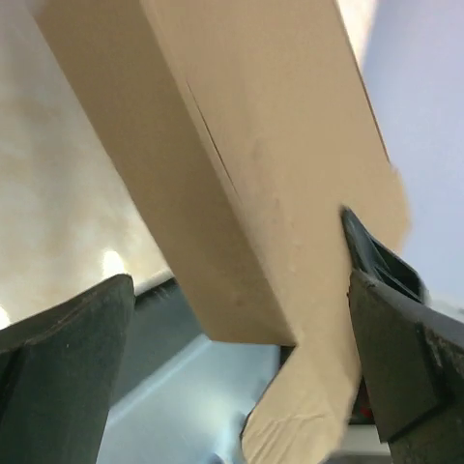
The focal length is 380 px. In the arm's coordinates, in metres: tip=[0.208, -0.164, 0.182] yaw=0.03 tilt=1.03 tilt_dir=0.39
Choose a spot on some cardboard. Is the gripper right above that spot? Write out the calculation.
Cardboard: at (295, 142)
Going straight down, the gripper lands at: (5, 184)
Offset right in the image ~ 0.092 m
Offset up in the image ~ 0.025 m
Image right, in the arm's axes = (cos(yaw), sin(yaw)) = (cos(0.03), sin(0.03)) = (1.000, 0.030)
Image up, in the arm's axes = (-sin(yaw), cos(yaw)) = (-0.030, 1.000)
Move = offset right * image right + offset up * image up = 0.092 * (1.000, 0.030) + 0.025 * (-0.030, 1.000) = (0.091, 0.028) m
Goal = tip + move = (0.208, -0.164) + (0.091, 0.028) = (0.299, -0.136) m
Distance to move = sqrt(0.091**2 + 0.028**2) = 0.095 m
Lined up (within 0.02 m)? 0.095 >= 0.02, so no
